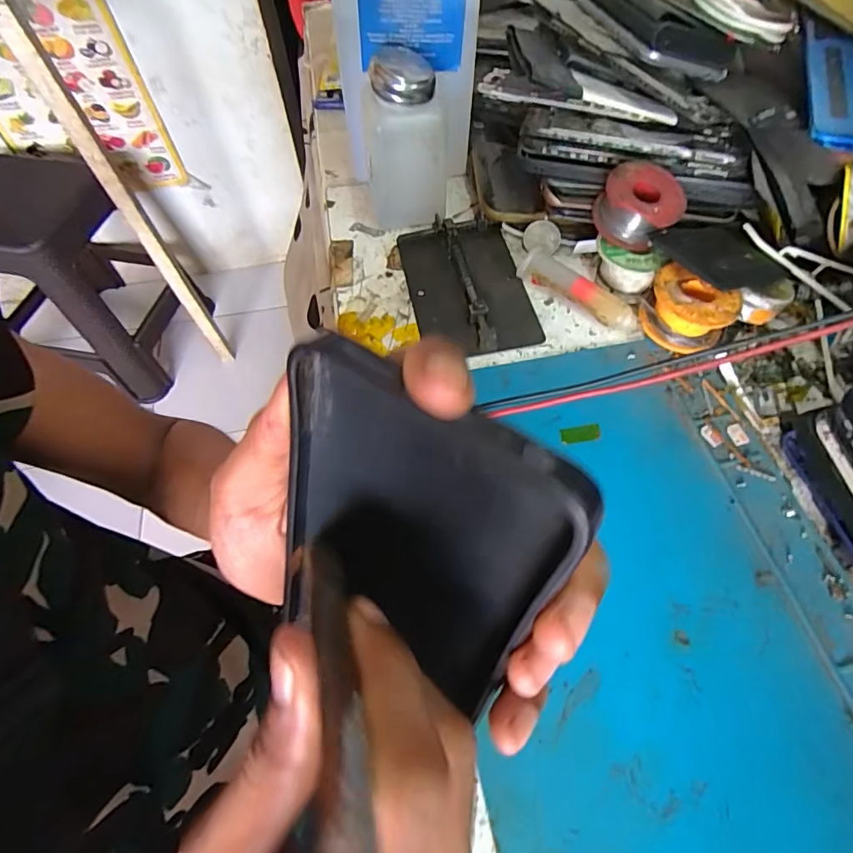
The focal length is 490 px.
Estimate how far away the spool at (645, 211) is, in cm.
33.2
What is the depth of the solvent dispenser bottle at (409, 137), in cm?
34.7
